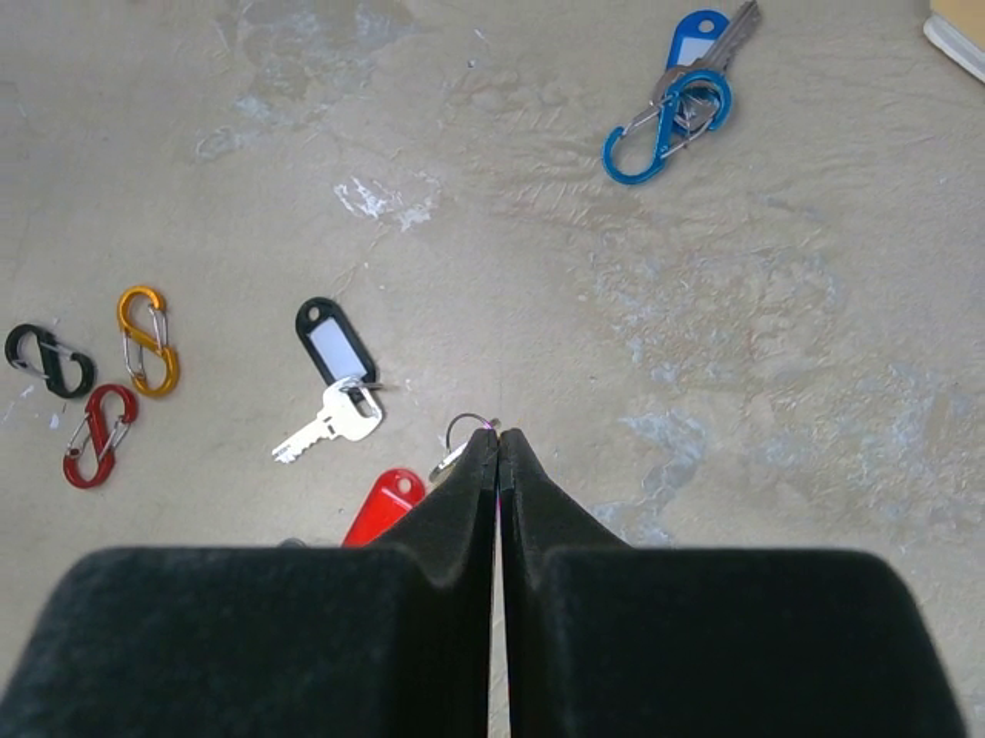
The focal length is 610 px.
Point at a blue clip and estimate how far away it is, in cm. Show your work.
Location: (705, 80)
Endpoints: (605, 167), (724, 77)
Size in the image = sqrt((724 - 605)^2 + (167 - 77)^2) = 149 px
Actual size ≈ 5.2 cm
Depth = focal length * actual size / size in the image = 610 * 5.2 / 149 = 21.3 cm
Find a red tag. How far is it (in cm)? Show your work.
Location: (397, 491)
Endpoints: (345, 537), (415, 475)
Size in the image = sqrt((415 - 345)^2 + (537 - 475)^2) = 94 px
Actual size ≈ 4.0 cm
Depth = focal length * actual size / size in the image = 610 * 4.0 / 94 = 26.0 cm
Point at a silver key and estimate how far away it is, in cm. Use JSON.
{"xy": [340, 415], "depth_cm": 25.0}
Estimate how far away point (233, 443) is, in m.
0.263
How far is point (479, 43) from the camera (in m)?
0.249
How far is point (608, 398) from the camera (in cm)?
23.0
